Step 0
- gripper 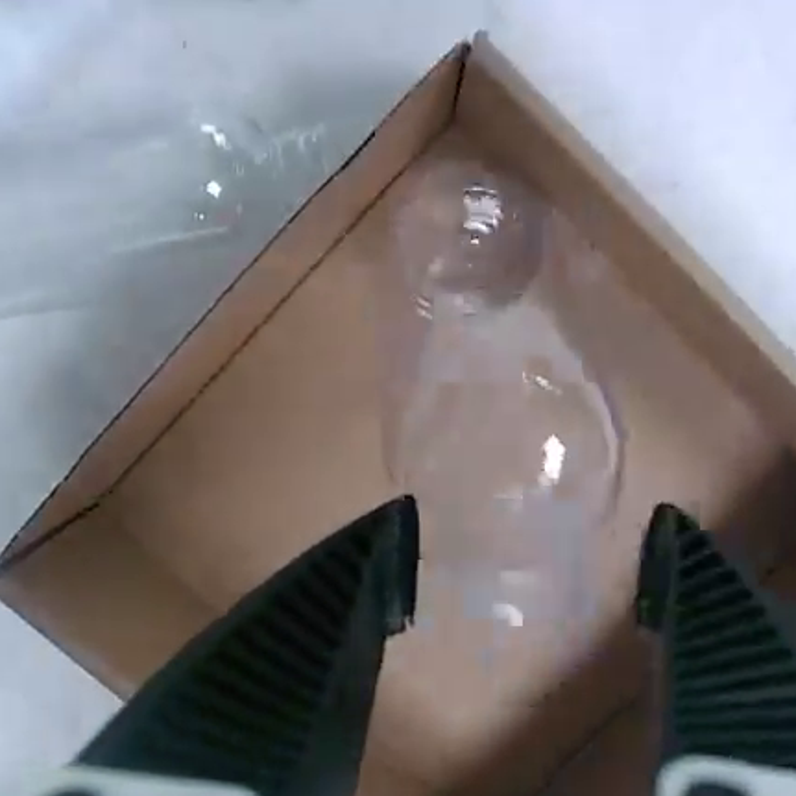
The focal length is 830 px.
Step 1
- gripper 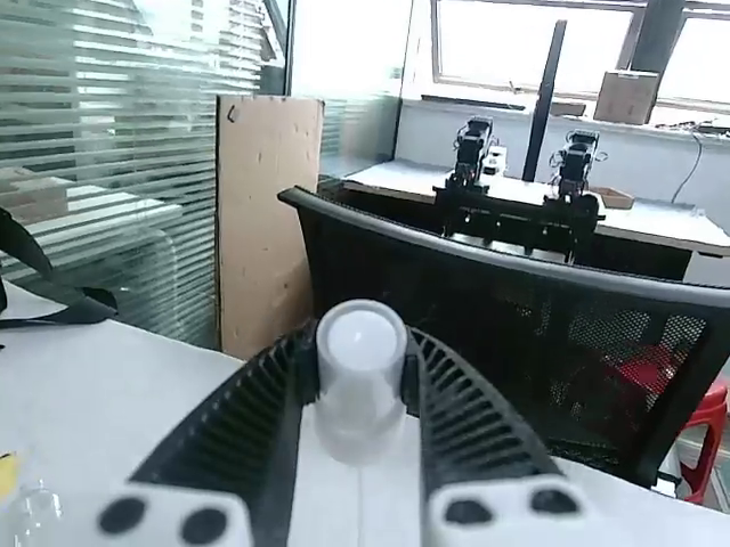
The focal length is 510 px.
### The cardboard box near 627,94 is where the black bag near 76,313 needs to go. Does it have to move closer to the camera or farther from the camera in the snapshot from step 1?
Farther

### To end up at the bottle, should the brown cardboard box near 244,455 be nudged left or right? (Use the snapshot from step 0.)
Right

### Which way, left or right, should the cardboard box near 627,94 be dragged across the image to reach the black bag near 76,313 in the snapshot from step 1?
Left

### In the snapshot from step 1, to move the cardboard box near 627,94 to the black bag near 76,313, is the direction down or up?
Down

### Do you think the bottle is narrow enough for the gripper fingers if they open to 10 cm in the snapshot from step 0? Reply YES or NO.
YES

